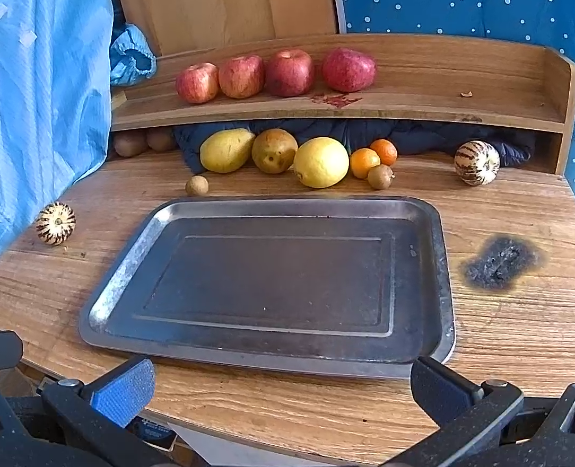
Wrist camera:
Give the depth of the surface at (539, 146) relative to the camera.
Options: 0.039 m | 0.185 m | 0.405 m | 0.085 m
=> 0.405 m
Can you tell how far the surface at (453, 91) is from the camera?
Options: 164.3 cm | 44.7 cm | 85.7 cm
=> 44.7 cm
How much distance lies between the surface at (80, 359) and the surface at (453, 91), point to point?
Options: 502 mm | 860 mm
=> 502 mm
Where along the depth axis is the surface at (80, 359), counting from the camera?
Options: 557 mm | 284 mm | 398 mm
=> 284 mm
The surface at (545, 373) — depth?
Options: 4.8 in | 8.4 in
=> 8.4 in
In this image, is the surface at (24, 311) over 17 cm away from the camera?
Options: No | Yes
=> Yes
